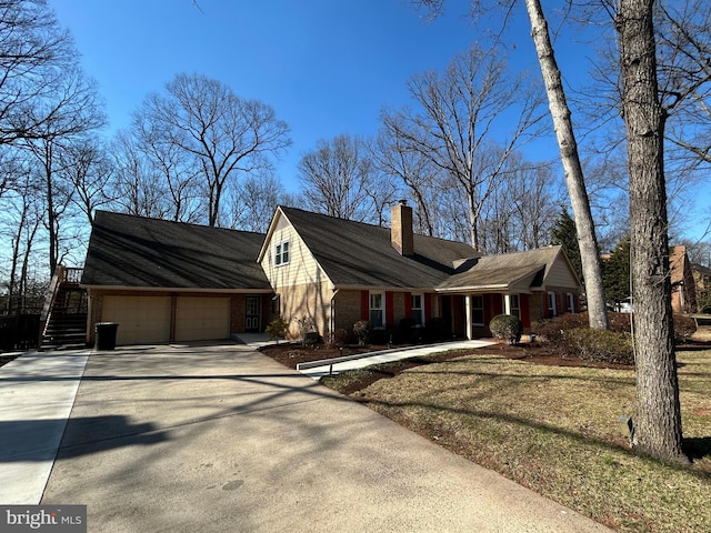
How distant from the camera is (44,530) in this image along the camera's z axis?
10.1 ft

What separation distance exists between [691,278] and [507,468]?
37908 millimetres

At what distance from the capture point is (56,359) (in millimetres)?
11062

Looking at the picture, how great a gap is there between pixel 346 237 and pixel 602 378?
1261cm

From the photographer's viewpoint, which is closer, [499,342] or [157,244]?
[499,342]

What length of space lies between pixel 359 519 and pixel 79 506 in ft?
8.56

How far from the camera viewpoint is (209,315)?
1680 cm

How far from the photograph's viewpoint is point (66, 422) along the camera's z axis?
5.59 m

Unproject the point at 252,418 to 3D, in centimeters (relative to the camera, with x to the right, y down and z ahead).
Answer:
(-163, 240, 571)

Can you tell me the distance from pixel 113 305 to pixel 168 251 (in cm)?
390

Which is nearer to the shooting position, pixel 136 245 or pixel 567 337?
pixel 567 337

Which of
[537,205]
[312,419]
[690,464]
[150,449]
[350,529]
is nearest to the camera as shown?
[350,529]

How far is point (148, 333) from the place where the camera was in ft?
50.1

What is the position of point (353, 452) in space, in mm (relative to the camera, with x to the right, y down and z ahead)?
(-20, 2283, 4422)

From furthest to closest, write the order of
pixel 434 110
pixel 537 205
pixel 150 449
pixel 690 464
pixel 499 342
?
pixel 537 205 > pixel 434 110 > pixel 499 342 > pixel 150 449 > pixel 690 464

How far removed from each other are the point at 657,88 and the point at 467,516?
5.06 meters

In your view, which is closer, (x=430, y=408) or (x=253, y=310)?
(x=430, y=408)

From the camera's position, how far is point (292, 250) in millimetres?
16453

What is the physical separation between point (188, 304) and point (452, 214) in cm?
2551

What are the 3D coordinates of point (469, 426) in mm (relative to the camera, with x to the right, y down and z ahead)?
(1606, 2263, 5082)

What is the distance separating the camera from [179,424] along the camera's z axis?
542cm

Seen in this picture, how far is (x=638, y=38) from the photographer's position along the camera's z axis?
13.8ft

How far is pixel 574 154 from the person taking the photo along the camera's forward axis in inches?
386
